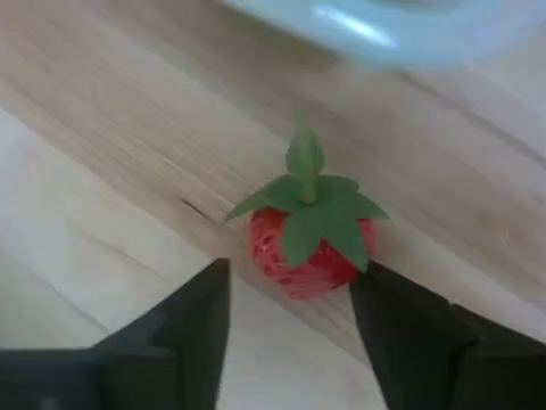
The z-distance from the camera to the point at 99,44 is 117mm.
Of the point at 101,237 and the strawberry at 311,242, the shallower in depth is the strawberry at 311,242.
The point at 101,237 lies at a distance from the strawberry at 311,242 of about 77mm.
Along the camera's viewing axis, the point at 530,129 is 105mm out.
In this image, the depth of the point at 107,193 is roughly 122mm.
Measured from the camera, the point at 516,368 is 48mm away.
The image puts the point at 402,178 at a depth of 110mm.
